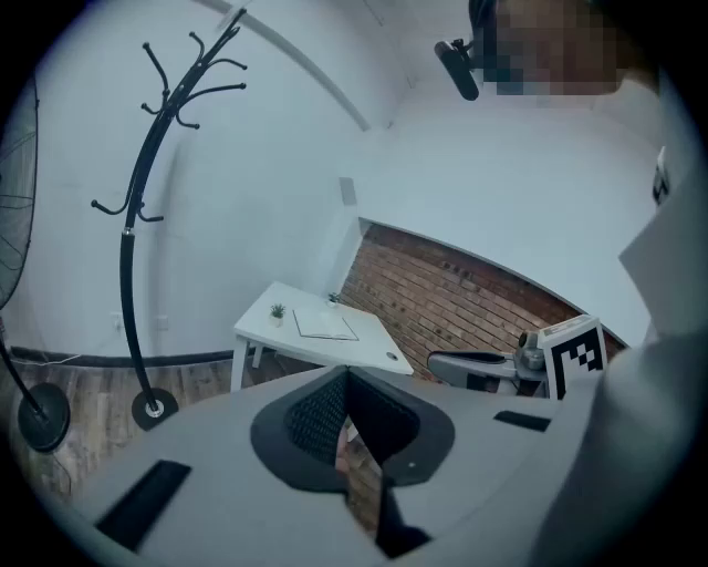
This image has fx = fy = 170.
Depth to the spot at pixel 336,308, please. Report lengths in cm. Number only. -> 110.3
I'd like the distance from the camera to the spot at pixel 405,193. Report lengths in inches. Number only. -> 42.6
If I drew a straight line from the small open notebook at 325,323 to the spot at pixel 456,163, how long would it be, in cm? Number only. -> 131.5
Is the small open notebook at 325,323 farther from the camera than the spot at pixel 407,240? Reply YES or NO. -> NO
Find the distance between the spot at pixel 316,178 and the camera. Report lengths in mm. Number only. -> 1068
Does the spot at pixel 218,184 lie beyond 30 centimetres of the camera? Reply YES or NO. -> YES
